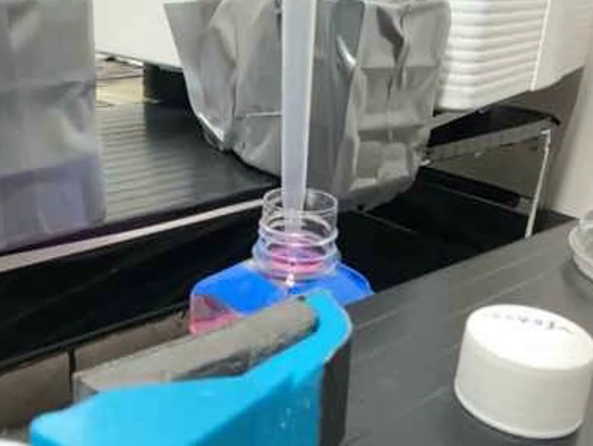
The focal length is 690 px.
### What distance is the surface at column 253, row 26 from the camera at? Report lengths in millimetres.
Depth: 432 millimetres.

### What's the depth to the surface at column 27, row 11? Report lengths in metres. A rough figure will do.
Close to 0.29 metres.

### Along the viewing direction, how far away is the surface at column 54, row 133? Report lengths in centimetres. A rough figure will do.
Looks like 31 centimetres.

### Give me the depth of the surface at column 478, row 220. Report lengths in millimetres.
748 millimetres, roughly.

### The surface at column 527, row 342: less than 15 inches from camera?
Yes

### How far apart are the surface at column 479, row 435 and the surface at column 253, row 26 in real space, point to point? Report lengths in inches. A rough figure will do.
They're about 12 inches apart.

